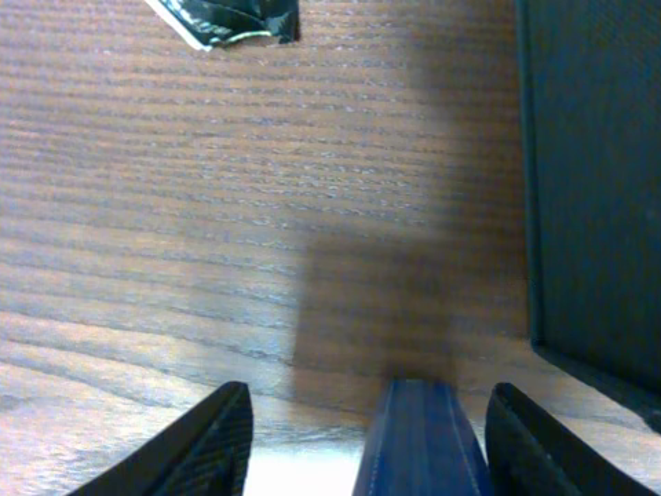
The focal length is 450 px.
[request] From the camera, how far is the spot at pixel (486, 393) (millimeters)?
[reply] I'd say 116 millimeters.
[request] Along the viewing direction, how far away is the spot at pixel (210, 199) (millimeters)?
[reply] Its depth is about 131 millimeters.
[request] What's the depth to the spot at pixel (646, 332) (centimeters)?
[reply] Its depth is about 6.3 centimeters.
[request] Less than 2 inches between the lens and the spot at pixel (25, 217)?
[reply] No
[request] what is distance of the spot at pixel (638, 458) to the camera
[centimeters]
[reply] I'd say 10.9 centimeters.
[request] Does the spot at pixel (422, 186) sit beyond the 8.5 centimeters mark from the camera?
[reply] Yes
